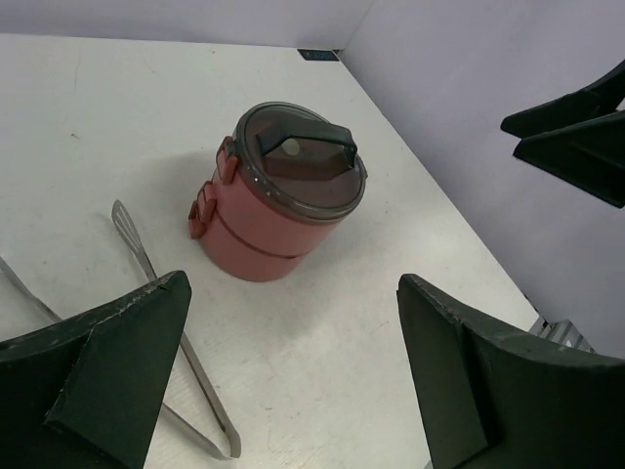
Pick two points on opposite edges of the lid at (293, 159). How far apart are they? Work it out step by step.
Physical size ≈ 14.1 cm
Edge pixels: (235, 131), (362, 193)
Size in pixels = √((362 - 235)² + (193 - 131)²) = 141 px
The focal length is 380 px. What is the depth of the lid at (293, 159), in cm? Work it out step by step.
Distance = focal length × physical size / size in pixels = 380 × 14.1 / 141 = 38.0 cm
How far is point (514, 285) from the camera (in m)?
0.720
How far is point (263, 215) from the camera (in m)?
0.357
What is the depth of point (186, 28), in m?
0.612
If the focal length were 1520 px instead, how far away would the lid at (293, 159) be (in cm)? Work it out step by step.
Distance = focal length × physical size / size in pixels = 1520 × 14.1 / 141 = 152.0 cm
